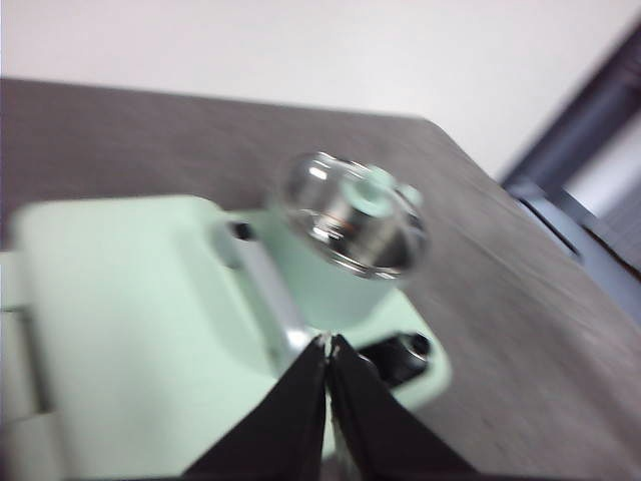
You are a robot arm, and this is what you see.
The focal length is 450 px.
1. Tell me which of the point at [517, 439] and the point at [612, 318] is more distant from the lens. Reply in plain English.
Of the point at [517, 439] and the point at [612, 318], the one sitting further away is the point at [612, 318].
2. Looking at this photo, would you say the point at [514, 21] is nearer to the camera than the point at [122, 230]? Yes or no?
no
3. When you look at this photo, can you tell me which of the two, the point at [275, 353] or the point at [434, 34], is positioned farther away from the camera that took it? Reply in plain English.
Of the point at [275, 353] and the point at [434, 34], the one farther from the camera is the point at [434, 34].
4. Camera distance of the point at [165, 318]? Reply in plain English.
In camera coordinates, the point at [165, 318] has a depth of 33.1 cm.
